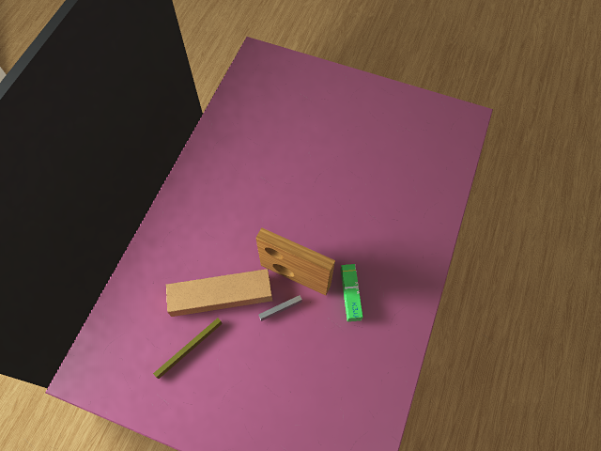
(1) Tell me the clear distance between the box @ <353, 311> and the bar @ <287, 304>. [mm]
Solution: 77 mm
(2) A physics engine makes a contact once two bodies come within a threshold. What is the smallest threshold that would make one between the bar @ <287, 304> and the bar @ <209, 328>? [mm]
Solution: 66 mm
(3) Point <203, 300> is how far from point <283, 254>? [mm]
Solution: 172 mm
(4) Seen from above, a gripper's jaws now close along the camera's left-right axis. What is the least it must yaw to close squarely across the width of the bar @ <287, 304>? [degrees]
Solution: 63°
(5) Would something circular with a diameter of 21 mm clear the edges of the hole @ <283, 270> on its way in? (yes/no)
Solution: Yes
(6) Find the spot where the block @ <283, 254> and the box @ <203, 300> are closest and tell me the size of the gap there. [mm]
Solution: 9 mm
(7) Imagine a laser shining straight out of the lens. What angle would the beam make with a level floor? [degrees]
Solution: 65°
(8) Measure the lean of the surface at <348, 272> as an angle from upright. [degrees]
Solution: 90°
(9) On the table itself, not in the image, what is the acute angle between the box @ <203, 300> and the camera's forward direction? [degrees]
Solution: 80°
